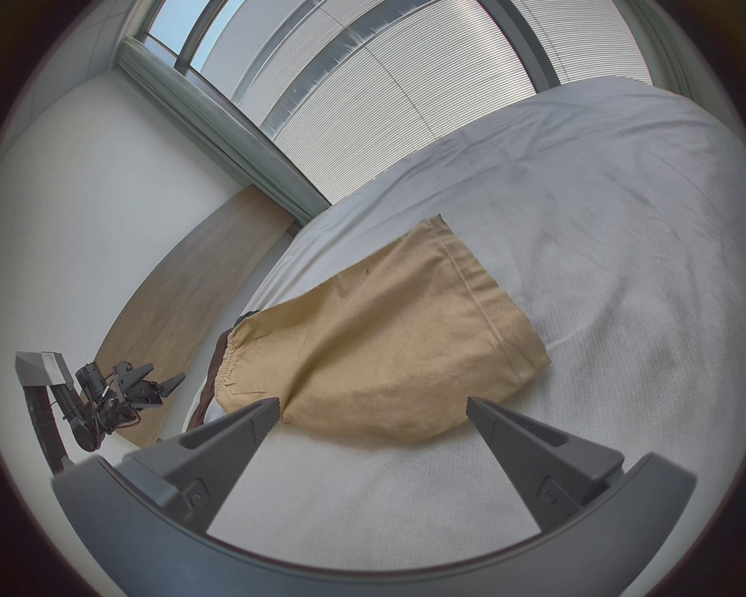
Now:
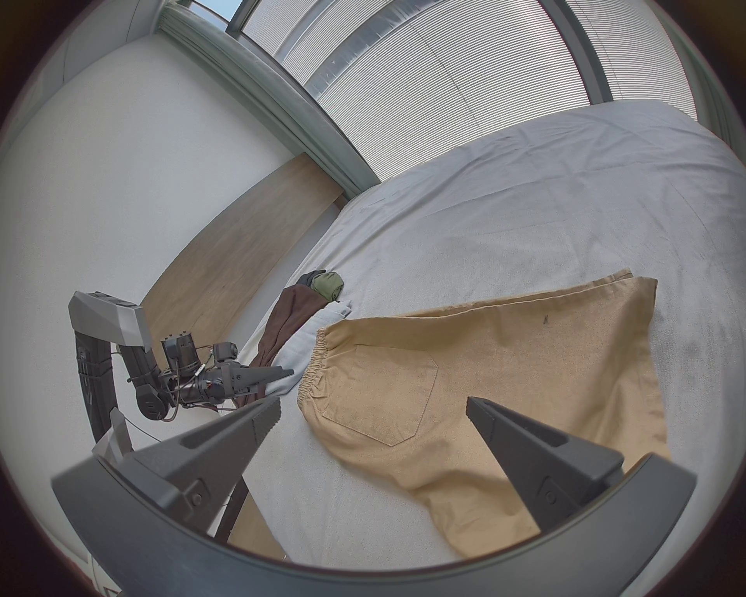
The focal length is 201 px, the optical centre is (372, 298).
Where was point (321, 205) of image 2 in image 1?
[271, 236]
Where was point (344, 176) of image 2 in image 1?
[294, 205]
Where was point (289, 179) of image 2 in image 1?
[237, 213]
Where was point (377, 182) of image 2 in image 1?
[327, 207]
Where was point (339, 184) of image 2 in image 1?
[290, 212]
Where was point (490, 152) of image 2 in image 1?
[427, 159]
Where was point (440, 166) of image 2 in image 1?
[380, 183]
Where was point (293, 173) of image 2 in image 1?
[241, 207]
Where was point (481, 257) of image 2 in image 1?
hidden
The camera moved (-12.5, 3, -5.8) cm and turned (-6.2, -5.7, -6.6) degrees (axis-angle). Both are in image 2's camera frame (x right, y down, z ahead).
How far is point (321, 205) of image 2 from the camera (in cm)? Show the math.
In image 1: (271, 236)
Lens distortion: too large to triangulate
Estimated depth ≈ 118.2 cm
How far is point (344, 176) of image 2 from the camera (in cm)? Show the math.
In image 1: (294, 205)
Lens distortion: too large to triangulate
Estimated depth ≈ 119.1 cm
